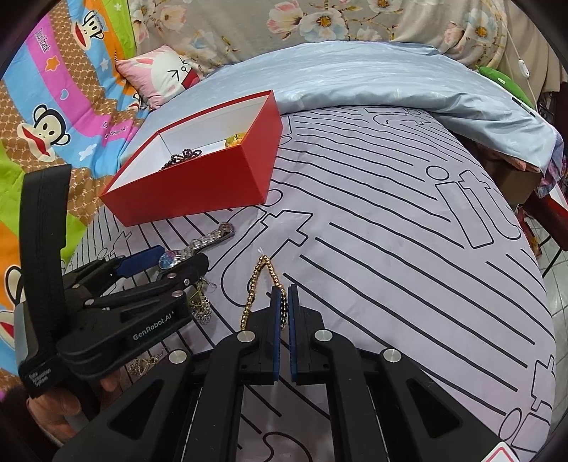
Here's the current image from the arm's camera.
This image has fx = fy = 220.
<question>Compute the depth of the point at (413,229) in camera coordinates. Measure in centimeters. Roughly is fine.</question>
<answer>15 centimeters</answer>
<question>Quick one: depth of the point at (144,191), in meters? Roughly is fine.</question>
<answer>0.20 meters</answer>
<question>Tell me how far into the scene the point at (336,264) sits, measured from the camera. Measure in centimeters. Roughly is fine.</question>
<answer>15 centimeters</answer>
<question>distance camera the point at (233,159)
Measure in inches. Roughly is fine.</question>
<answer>7 inches</answer>
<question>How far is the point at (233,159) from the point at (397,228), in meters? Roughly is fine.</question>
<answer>0.14 meters</answer>
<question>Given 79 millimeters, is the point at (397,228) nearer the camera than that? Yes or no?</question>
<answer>no</answer>
